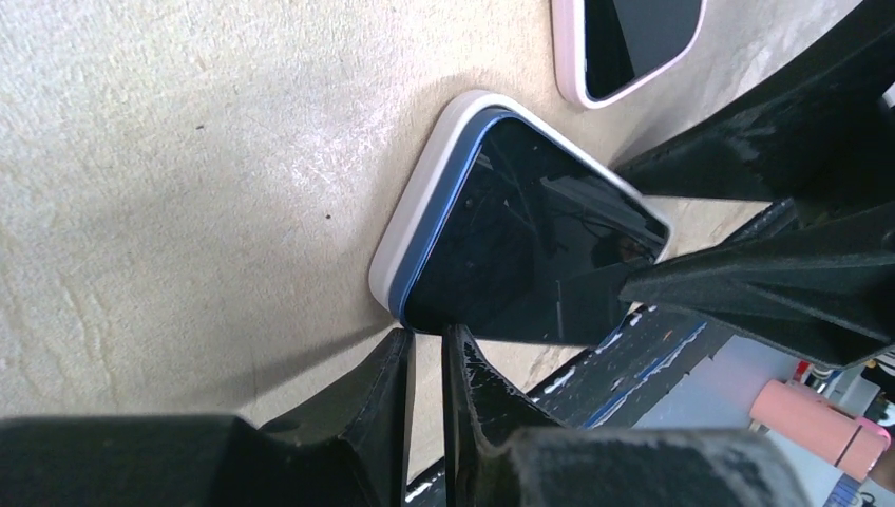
forward reach from the fingertips to the phone seen at (524,229) (mm): 29
the phone seen at (524,229) lateral side vs the fingertips: right
